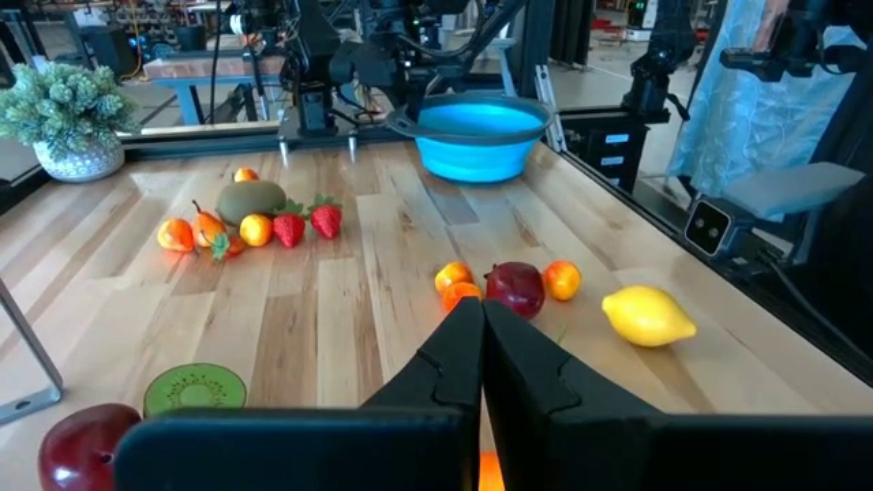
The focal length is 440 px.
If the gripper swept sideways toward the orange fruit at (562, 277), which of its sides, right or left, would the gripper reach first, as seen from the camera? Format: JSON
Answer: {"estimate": "left"}
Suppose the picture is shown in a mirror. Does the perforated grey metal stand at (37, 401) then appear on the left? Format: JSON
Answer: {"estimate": "no"}
